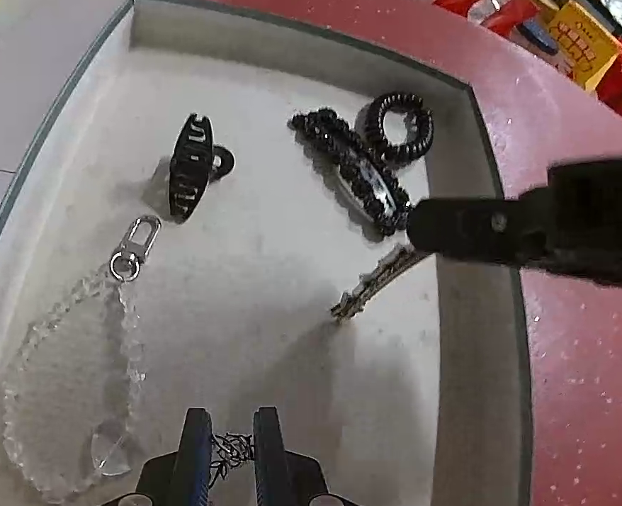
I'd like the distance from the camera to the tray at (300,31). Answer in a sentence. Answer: The depth is 9.1 inches.
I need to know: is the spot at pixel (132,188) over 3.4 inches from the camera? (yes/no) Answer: Yes.
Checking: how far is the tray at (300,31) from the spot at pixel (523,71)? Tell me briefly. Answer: About 10.7 inches, straight-line.
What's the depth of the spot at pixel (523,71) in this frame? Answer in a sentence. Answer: It's 14.9 inches away.
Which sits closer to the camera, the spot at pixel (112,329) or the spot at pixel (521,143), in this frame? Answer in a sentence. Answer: Pretty sure it's the spot at pixel (112,329).
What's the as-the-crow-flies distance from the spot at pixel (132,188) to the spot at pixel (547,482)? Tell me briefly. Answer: Roughly 9.7 inches in a straight line.
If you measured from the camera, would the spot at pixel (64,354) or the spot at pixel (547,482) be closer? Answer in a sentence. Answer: The closer one is the spot at pixel (64,354).
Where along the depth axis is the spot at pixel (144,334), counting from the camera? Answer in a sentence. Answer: It's about 5.9 inches away.
